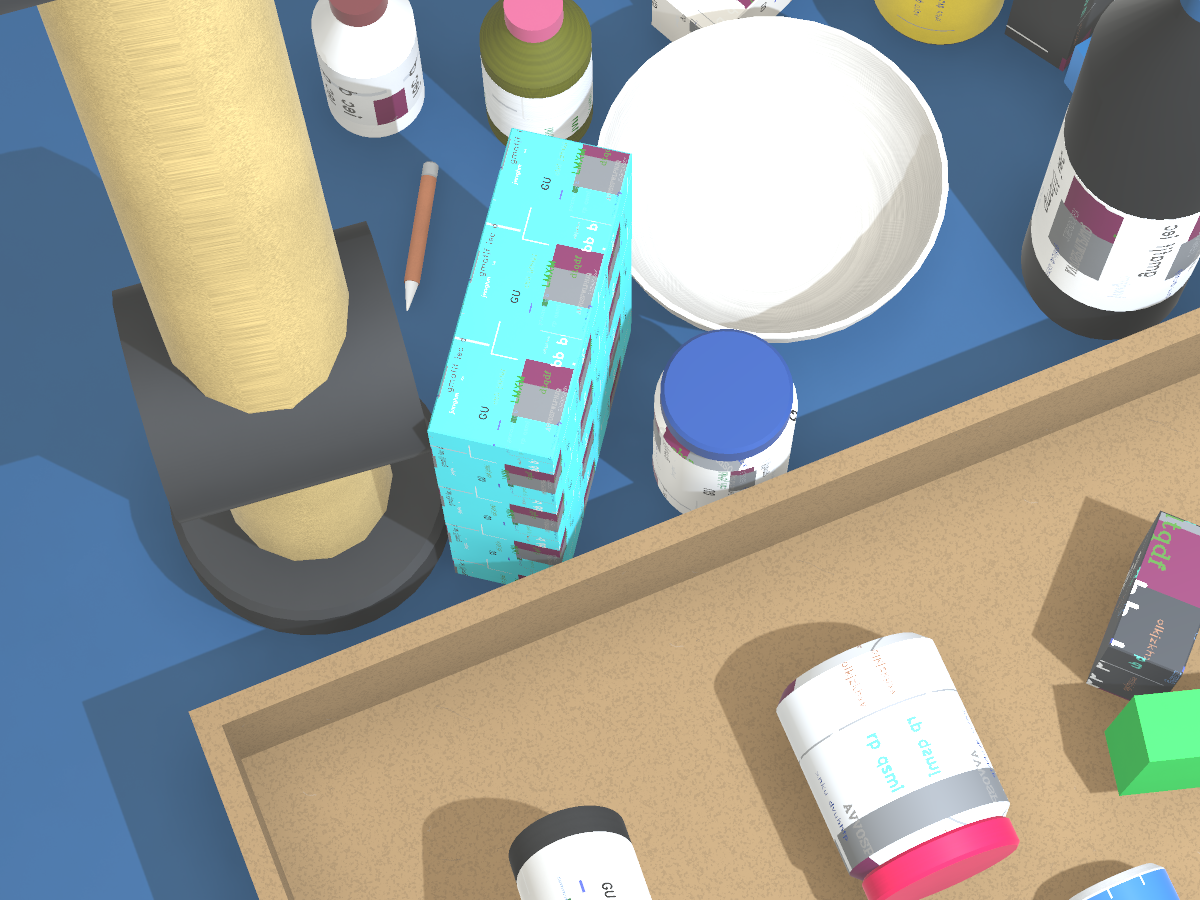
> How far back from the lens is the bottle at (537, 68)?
The bottle at (537, 68) sits about 4.7 feet away.
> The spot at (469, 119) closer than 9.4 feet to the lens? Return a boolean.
true
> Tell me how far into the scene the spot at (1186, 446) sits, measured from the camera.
Around 4.8 feet.
